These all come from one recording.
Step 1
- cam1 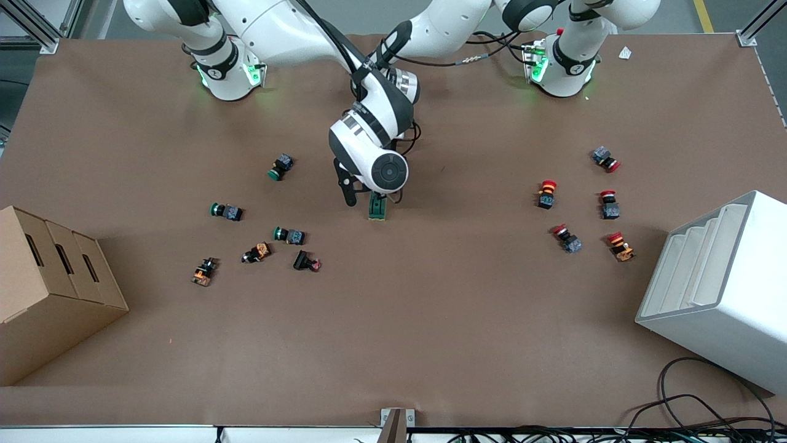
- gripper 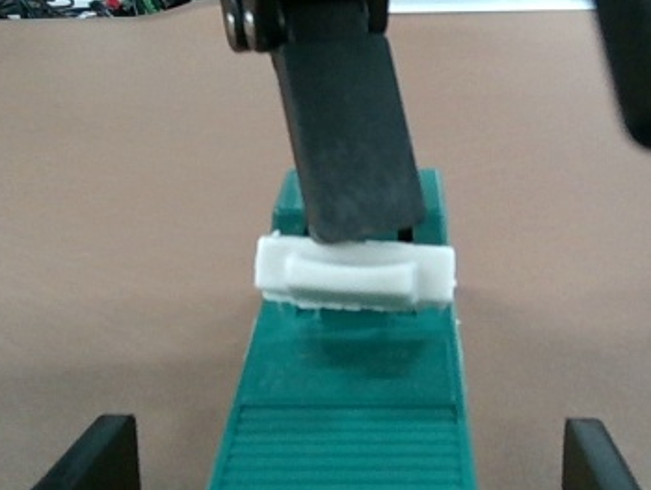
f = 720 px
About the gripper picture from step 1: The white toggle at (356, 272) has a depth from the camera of 146 millimetres.
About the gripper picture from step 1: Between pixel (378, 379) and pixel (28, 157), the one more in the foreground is pixel (378, 379).
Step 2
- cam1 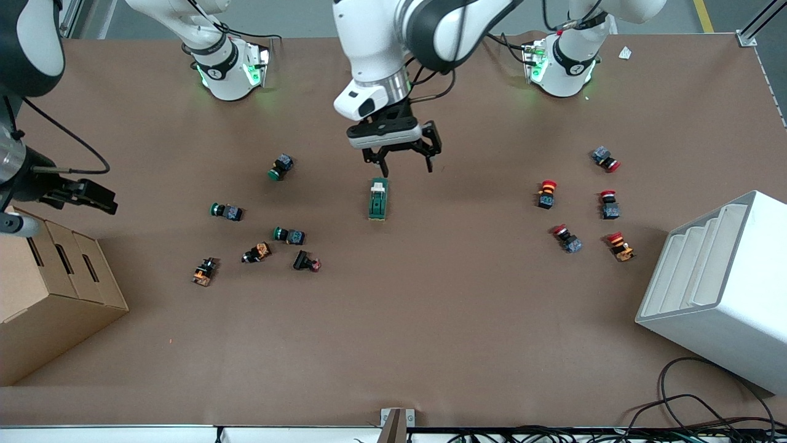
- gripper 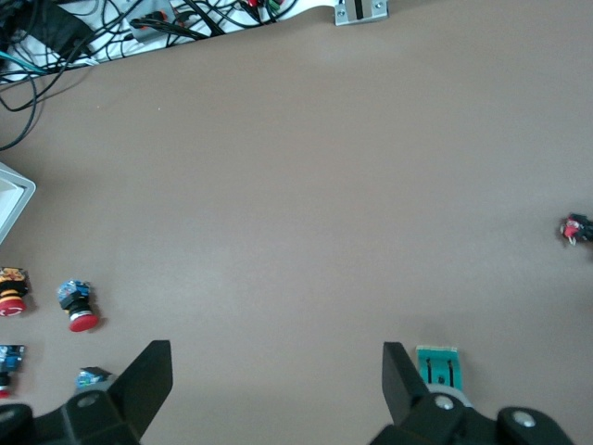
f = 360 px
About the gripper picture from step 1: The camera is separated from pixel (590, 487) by 128 millimetres.
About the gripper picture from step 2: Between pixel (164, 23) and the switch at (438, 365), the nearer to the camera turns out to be the switch at (438, 365).
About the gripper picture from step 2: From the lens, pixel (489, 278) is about 432 millimetres away.
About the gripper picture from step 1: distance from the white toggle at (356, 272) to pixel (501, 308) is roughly 82 millimetres
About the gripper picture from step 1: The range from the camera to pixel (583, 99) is 401 millimetres.
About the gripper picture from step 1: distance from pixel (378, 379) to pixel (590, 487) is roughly 43 millimetres
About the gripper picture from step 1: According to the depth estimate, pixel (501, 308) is 213 millimetres from the camera.
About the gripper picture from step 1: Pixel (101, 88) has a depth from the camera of 456 millimetres.
